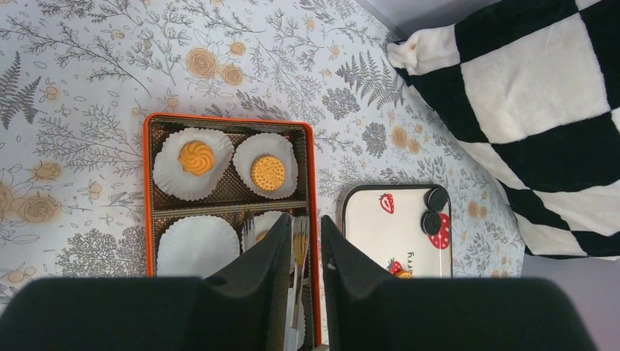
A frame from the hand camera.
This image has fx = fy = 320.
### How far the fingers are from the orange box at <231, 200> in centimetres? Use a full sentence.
Measured at the fingertips, my distance to the orange box at <231, 200> is 27.7 centimeters.

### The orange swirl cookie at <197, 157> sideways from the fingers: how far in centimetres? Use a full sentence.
The TCP must translate sideways to align with the orange swirl cookie at <197, 157>, by 13.4 centimeters left.

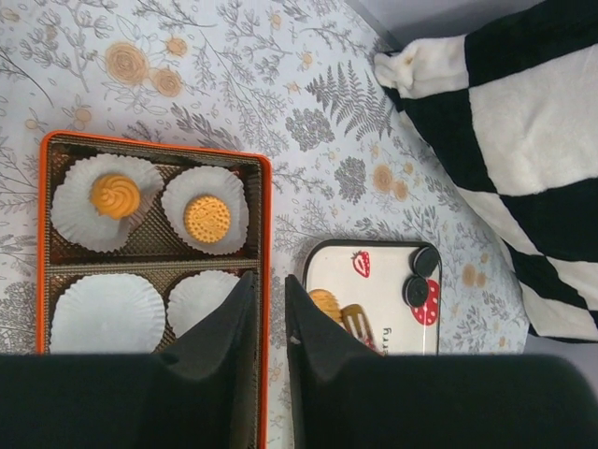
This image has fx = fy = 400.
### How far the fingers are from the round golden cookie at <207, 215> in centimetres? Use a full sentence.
Measured at the fingertips, my distance to the round golden cookie at <207, 215> is 26.8 centimeters.

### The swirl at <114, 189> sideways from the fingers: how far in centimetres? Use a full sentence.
The TCP must translate sideways to align with the swirl at <114, 189>, by 14.1 centimeters left.

